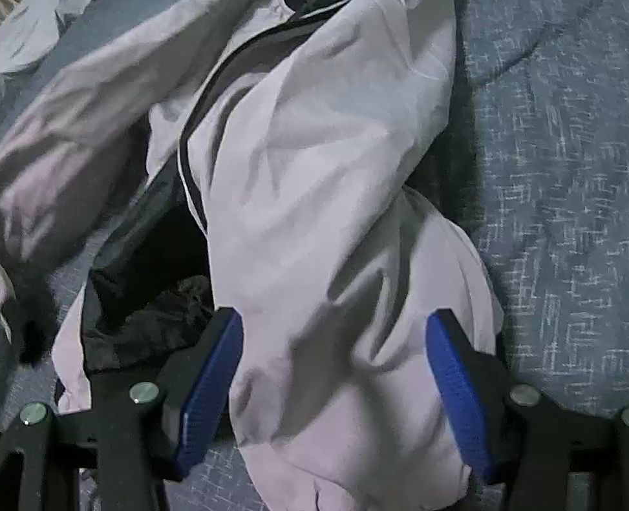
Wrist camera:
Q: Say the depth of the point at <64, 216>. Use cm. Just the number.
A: 37.8
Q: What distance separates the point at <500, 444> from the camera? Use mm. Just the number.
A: 66
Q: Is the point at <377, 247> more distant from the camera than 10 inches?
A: Nope.
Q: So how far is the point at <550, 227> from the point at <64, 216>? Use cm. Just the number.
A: 45.7
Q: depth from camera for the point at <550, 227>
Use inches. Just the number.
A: 8.5
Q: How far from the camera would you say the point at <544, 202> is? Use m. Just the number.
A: 0.223
